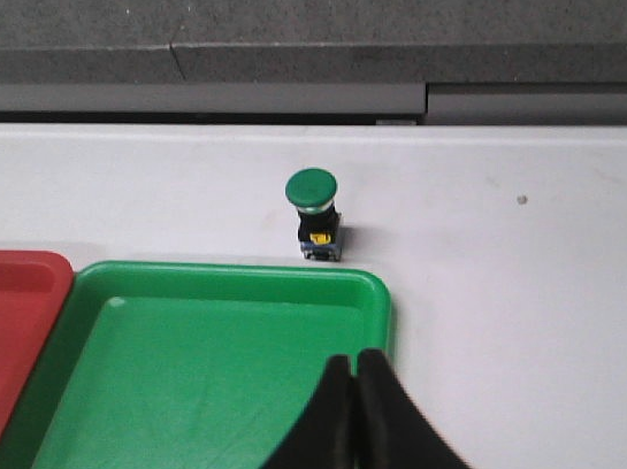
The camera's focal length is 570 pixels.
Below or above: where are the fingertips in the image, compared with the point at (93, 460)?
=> The fingertips appear above the point at (93, 460) in the image.
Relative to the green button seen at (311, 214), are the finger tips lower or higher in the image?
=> In the image, the finger tips appear lower than the green button seen at (311, 214).
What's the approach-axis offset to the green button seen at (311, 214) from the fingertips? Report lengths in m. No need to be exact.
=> Around 0.30m forward.
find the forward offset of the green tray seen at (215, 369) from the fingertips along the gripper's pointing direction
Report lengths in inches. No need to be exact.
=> Approx. 10in.
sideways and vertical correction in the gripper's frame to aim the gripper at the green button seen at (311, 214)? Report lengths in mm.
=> Shift 35mm left and 57mm down.
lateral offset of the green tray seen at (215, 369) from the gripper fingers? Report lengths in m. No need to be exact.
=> Around 0.10m left.
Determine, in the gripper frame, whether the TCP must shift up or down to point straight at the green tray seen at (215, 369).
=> Go down.
